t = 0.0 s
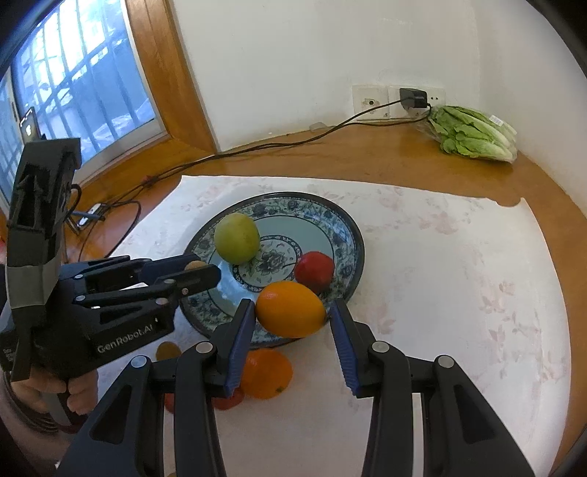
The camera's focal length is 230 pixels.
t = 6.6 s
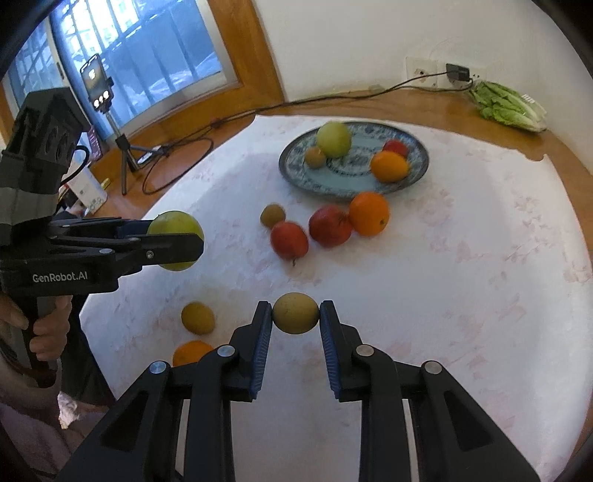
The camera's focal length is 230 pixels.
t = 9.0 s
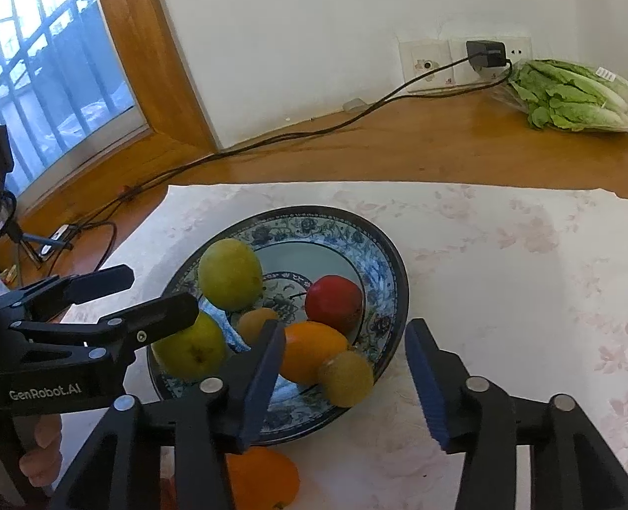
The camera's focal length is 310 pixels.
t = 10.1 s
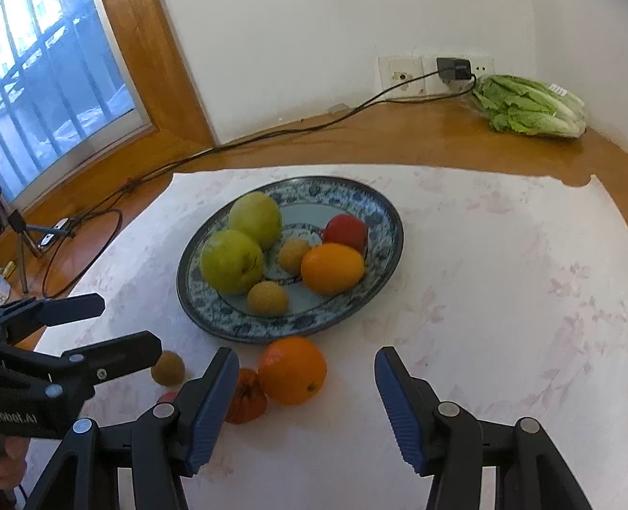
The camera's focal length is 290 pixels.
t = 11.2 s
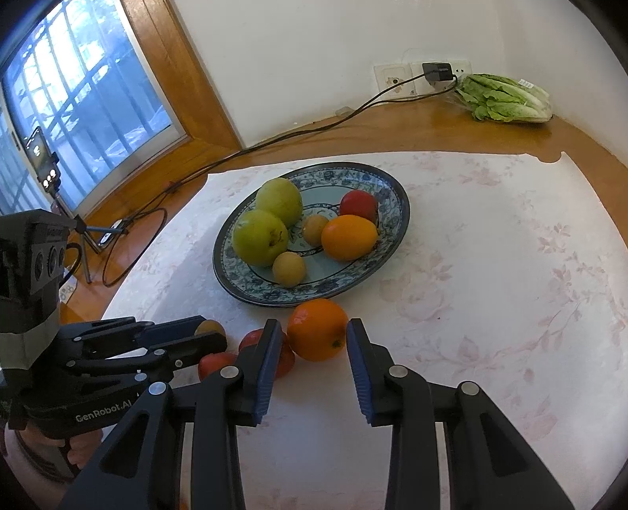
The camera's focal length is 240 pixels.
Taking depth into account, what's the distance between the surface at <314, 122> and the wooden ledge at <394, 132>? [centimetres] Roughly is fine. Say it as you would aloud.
twenty-one centimetres
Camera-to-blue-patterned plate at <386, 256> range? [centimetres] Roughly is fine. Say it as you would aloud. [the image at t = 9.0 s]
eighteen centimetres
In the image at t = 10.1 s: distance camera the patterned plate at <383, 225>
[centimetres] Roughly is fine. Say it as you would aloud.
twenty-two centimetres
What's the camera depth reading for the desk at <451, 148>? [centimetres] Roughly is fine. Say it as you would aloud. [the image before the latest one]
thirty-three centimetres
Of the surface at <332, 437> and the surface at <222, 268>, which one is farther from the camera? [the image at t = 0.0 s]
the surface at <222, 268>
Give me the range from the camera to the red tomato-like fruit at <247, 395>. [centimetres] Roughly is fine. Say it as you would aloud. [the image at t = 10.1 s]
thirteen centimetres
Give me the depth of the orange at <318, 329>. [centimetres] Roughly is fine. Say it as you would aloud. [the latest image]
twelve centimetres
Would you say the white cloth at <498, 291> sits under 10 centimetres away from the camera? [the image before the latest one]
no
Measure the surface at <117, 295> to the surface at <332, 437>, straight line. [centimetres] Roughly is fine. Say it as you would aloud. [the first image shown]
fifteen centimetres
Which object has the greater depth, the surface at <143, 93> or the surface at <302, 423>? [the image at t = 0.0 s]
the surface at <143, 93>
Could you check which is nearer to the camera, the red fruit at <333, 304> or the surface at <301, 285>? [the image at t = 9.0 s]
the red fruit at <333, 304>
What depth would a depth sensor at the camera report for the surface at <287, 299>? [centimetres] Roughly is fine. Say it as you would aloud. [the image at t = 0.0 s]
eleven centimetres
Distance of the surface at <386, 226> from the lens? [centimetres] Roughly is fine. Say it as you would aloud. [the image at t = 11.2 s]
eighteen centimetres
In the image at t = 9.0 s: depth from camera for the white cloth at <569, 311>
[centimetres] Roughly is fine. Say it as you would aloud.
thirteen centimetres
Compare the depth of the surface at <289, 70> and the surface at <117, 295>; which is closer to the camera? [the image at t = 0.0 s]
the surface at <117, 295>
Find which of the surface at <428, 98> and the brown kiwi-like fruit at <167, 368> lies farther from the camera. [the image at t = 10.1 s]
the surface at <428, 98>
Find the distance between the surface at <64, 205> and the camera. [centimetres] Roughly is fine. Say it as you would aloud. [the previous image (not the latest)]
fifty centimetres
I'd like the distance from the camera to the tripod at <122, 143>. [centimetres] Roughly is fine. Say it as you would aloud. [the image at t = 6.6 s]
forty-one centimetres
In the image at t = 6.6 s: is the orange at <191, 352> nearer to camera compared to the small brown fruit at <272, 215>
yes
